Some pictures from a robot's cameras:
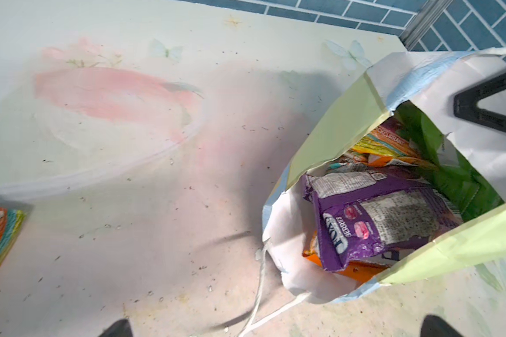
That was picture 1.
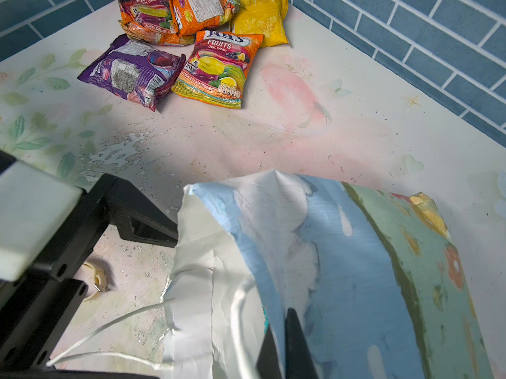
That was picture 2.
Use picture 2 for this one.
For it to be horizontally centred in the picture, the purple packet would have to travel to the right.
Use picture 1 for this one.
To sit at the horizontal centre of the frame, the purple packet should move left.
